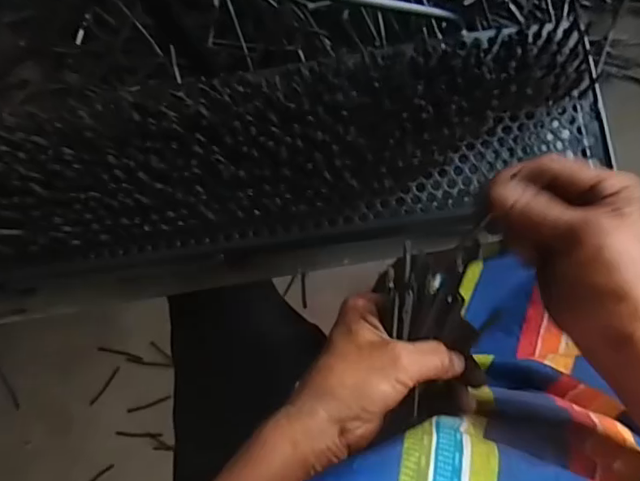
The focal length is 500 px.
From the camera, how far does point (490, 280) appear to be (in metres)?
0.471

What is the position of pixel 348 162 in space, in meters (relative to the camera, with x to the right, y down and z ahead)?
(0.020, -0.057, 0.365)

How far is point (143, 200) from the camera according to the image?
14.75 inches

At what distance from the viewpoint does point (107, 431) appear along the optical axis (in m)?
1.096

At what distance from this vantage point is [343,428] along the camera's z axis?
0.295m

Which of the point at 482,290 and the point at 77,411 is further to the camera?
the point at 77,411

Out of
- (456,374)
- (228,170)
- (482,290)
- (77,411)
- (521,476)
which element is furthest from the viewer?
(77,411)

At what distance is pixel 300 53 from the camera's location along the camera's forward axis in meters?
0.454

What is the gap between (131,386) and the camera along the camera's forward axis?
1.099 m

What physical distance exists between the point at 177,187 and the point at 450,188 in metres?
0.209

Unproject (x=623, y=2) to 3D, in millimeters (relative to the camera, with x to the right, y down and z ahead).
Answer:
(274, -216, 457)

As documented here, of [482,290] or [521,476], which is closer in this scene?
[521,476]

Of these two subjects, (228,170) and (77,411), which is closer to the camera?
(228,170)

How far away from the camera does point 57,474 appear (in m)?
1.110

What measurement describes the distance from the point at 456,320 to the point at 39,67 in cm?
47.1

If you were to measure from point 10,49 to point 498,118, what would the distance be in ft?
1.593

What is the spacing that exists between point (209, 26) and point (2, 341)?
95.4cm

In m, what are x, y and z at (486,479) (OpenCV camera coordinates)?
(0.090, 0.129, 0.278)

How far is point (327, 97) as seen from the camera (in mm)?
371

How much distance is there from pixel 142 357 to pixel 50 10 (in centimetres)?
78.2

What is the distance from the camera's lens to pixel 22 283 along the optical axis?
0.460 m

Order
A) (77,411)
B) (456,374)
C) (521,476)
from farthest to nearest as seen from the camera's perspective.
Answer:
(77,411)
(456,374)
(521,476)

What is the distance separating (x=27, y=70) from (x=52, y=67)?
31 millimetres
